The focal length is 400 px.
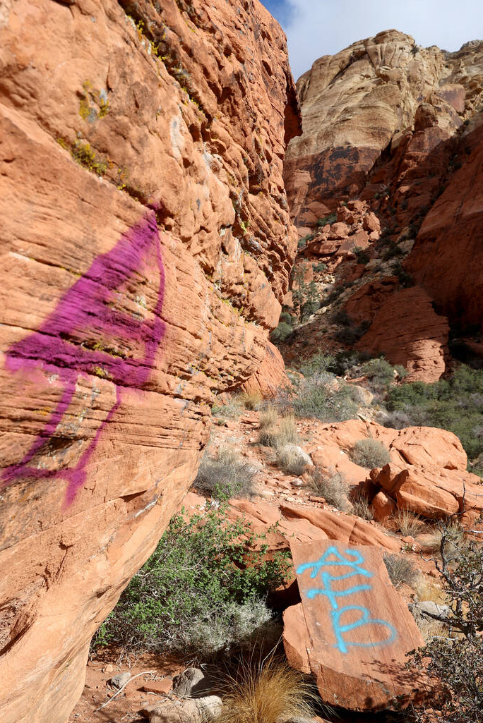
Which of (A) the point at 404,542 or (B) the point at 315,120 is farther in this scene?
(B) the point at 315,120

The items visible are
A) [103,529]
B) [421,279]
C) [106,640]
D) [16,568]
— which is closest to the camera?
[16,568]

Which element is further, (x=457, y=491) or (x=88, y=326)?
(x=457, y=491)

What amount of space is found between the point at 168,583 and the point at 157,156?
11.1 ft

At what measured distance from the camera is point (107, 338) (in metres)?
1.73

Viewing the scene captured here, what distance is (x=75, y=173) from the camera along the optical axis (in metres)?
1.51

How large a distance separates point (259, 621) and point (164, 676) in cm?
87

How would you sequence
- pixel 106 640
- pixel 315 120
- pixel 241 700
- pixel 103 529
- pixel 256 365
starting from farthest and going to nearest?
pixel 315 120 → pixel 256 365 → pixel 106 640 → pixel 241 700 → pixel 103 529

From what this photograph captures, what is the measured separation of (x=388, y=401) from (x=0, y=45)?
14.2m

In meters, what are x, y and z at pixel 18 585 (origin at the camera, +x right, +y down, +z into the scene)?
(-0.89, 0.90, 1.57)

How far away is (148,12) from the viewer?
201cm

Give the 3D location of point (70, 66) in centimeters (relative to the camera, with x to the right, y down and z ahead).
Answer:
(-62, -107, 145)

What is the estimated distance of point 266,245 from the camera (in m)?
4.52

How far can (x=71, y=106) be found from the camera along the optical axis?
4.87 ft

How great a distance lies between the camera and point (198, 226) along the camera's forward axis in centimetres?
256

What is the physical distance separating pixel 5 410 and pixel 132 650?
3.02 meters

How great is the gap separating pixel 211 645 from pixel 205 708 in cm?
61

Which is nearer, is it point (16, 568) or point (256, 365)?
point (16, 568)

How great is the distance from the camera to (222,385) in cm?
349

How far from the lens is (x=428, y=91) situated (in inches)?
1252

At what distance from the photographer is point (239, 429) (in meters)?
8.34

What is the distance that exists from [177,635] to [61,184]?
3.57 m

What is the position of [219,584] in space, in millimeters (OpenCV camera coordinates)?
(-210, 2090, 3696)
